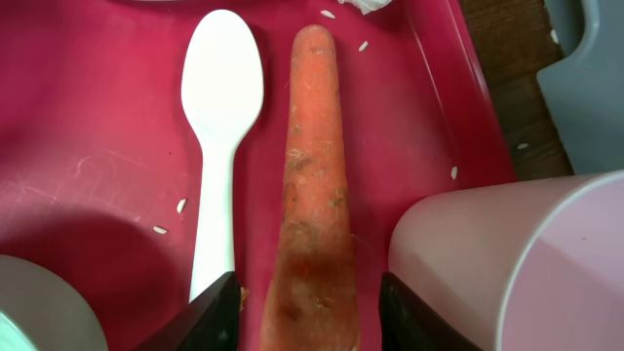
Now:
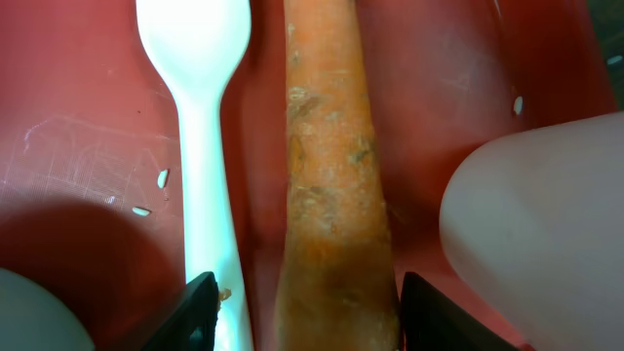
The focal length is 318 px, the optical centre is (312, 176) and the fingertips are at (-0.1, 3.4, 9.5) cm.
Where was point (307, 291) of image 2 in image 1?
[291, 299]
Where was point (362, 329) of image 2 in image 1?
[330, 328]
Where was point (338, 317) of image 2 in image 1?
[314, 318]
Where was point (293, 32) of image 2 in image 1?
[296, 111]
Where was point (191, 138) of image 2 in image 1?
[209, 178]
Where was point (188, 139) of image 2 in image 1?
[207, 178]
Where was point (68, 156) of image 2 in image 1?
[109, 182]
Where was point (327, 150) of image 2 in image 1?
[314, 196]
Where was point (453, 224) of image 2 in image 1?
[399, 253]
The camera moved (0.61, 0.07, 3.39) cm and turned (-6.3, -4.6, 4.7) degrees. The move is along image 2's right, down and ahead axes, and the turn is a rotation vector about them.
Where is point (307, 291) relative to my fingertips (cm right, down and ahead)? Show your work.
Match in image 1: (291, 299)
Lens distortion: small
With the camera's turn undone = (291, 299) rotated by (6.3, 4.6, -4.7) degrees = (325, 260)
Shift in y = 260 - 291 = -31 px
Pixels from centre = 260 - 176 = 84 px
Depth = (focal length * move down - pixels from centre * move ahead) / shift = (318 * 0.07 - 84 * 3.39) / (-31) = (22.26 - 284.76) / (-31) = -262.5 / (-31) = 8.5 cm
Right of the camera = (x - centre x) * depth / focal length = (307 - 312) * 8.5 / 318 = -0.1 cm
Down from the camera = (y - centre y) * depth / focal length = (291 - 176) * 8.5 / 318 = 3.1 cm
Offset = (right, down, depth) - fingertips = (-0.1, 3.1, 8.5) - (-0.1, 3.4, 9.5) = (0.0, -0.3, -1.0) cm
Would closing now pinch that exact spot? yes
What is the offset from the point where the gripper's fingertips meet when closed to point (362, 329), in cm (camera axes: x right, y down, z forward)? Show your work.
Match in image 1: (330, 328)
Lens distortion: small
With the camera's turn undone = (330, 328) rotated by (6.3, 4.6, -4.7) degrees = (365, 285)
Shift in y = 285 - 329 = -44 px
Pixels from centre = 285 - 176 = 109 px
Depth = (focal length * move down - pixels from centre * move ahead) / shift = (318 * 0.07 - 109 * 3.39) / (-44) = (22.26 - 369.51) / (-44) = -347.25 / (-44) = 7.9 cm
Right of the camera = (x - centre x) * depth / focal length = (362 - 312) * 7.9 / 318 = 1.2 cm
Down from the camera = (y - centre y) * depth / focal length = (329 - 176) * 7.9 / 318 = 3.8 cm
Offset = (right, down, depth) - fingertips = (1.2, 3.8, 7.9) - (-0.1, 3.4, 9.5) = (1.3, 0.4, -1.6) cm
Would closing now pinch that exact spot? yes
